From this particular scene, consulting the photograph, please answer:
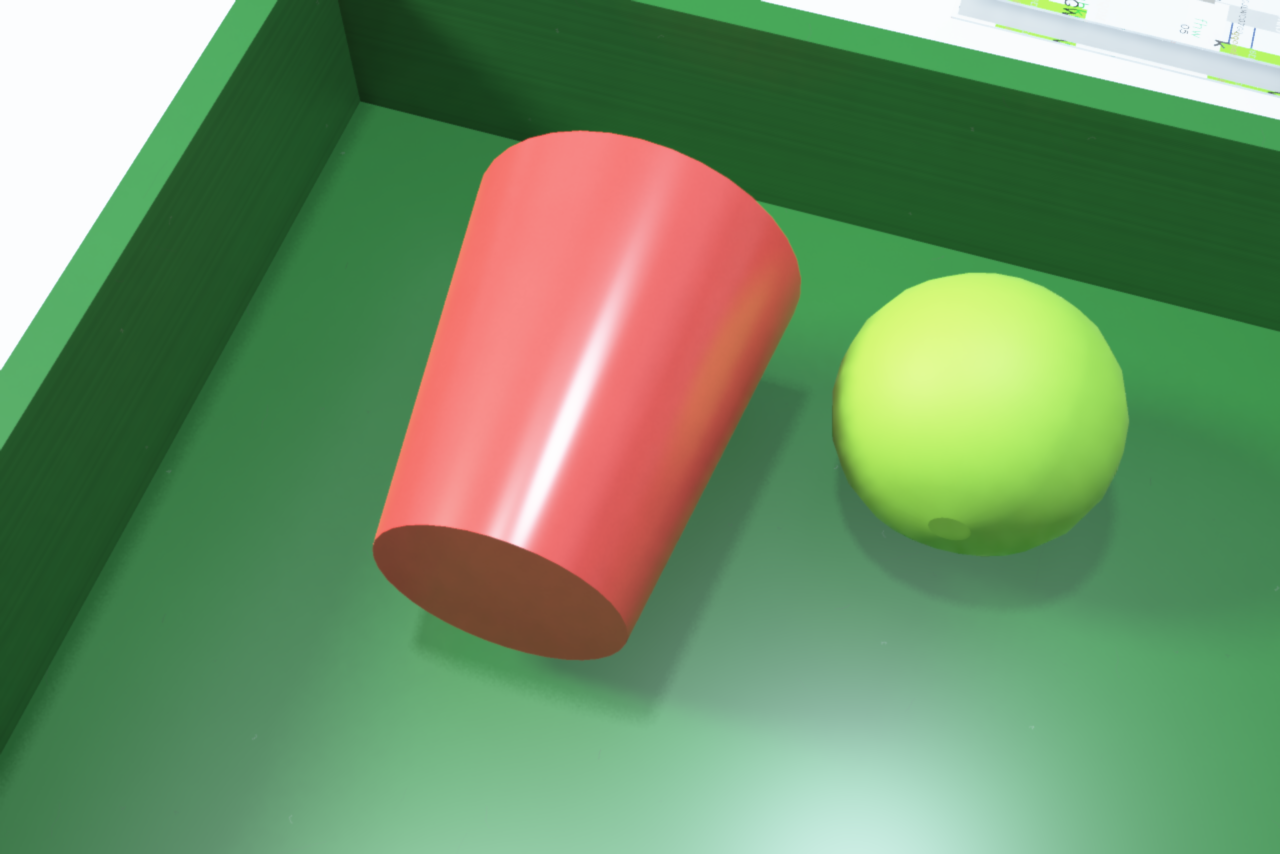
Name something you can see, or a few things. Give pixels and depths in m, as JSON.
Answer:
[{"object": "cup", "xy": [581, 389], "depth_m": 0.347}]

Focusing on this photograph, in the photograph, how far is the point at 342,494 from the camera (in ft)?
1.398

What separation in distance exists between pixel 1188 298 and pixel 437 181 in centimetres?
23.4

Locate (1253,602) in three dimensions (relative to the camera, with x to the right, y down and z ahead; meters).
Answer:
(0.165, 0.047, 0.410)

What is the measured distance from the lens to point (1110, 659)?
1.319 feet

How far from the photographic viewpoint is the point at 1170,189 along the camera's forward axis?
1.381ft

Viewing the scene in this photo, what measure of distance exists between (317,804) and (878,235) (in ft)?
0.778

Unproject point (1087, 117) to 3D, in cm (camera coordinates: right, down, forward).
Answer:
(12.0, -8.3, 40.8)

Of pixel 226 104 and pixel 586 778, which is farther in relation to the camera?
pixel 226 104

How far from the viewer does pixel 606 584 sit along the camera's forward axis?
342mm

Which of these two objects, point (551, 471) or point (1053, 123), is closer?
point (551, 471)

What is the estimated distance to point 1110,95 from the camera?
407 millimetres

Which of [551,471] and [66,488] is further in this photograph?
[66,488]

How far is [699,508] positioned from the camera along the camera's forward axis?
424 mm

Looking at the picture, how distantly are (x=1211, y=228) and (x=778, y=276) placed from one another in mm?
134

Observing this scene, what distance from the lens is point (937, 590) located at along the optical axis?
412 mm

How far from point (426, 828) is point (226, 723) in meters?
0.060

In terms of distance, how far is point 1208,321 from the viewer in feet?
1.500
